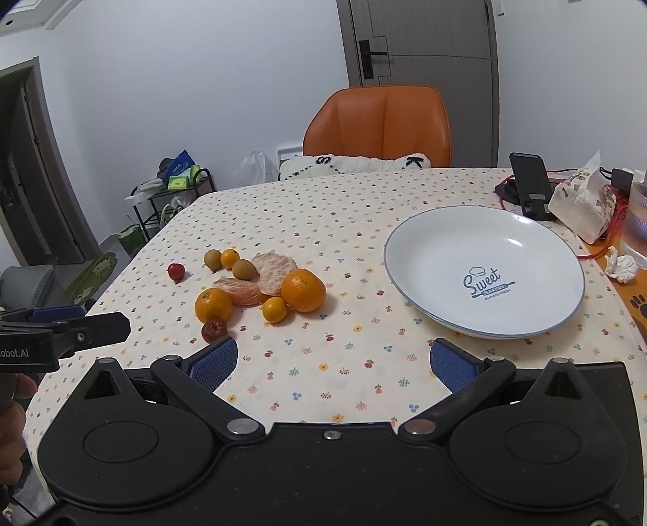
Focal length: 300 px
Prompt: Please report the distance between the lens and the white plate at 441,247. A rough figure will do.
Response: 33 cm

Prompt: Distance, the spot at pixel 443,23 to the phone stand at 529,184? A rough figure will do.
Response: 149 cm

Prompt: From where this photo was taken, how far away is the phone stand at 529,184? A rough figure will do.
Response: 38 cm

